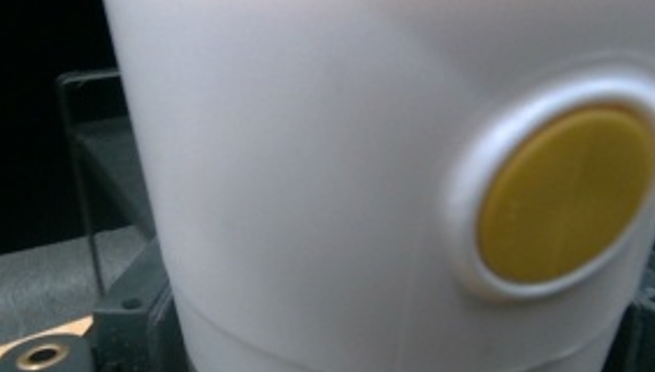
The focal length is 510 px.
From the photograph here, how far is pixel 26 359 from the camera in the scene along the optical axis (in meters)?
0.062

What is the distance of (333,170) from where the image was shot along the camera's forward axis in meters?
0.044

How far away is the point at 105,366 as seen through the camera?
0.228 ft

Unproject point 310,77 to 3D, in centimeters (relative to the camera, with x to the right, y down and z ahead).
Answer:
(-0.1, -0.9, 4.1)

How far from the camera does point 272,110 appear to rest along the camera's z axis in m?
0.043

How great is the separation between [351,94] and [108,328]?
2.00 inches

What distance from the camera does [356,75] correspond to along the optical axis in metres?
0.040

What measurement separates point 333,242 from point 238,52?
0.062 feet

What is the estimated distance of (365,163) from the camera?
0.142 feet

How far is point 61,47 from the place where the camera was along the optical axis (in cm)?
111.9

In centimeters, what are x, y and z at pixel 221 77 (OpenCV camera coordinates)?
(-0.9, -0.9, 4.4)

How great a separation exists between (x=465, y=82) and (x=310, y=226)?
18mm

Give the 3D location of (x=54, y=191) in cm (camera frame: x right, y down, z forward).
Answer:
(-67.8, 1.5, 124.2)

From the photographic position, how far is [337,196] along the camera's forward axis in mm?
45

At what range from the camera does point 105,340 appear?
69mm
